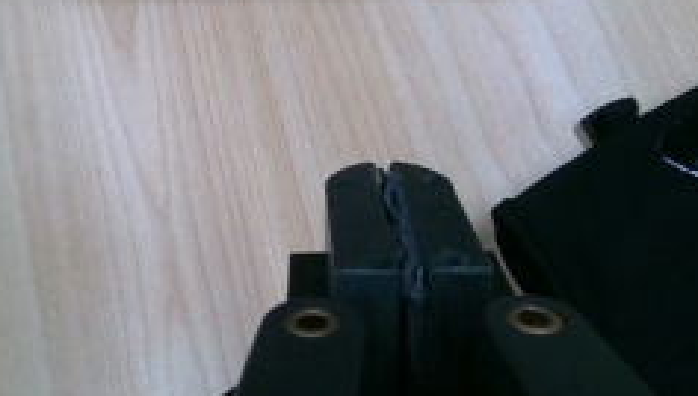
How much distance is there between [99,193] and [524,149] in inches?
4.68

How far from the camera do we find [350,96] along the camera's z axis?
183mm

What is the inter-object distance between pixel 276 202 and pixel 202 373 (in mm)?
49

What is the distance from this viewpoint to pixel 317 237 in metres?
0.174

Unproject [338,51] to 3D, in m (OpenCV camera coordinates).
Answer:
(-0.003, -0.043, 0.186)

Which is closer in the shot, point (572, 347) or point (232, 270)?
point (572, 347)

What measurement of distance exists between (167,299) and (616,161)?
0.123 meters

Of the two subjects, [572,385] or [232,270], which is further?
[232,270]

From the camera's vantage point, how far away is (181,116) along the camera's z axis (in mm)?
181

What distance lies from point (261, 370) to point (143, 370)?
0.381ft

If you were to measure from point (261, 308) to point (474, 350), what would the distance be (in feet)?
0.328

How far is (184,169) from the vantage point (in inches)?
7.01

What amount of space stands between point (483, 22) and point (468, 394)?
0.440ft

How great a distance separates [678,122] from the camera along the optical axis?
17.2 cm

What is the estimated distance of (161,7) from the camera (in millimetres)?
189

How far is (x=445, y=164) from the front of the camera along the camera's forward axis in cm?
17.9

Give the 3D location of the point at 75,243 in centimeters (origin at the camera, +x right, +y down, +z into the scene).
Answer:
(-7.5, 1.2, 17.4)

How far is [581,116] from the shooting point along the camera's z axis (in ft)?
0.596

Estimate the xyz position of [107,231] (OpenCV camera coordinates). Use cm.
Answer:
(-6.6, 0.9, 17.4)

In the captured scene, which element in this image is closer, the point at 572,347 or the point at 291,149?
the point at 572,347

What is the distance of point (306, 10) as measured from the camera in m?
0.188
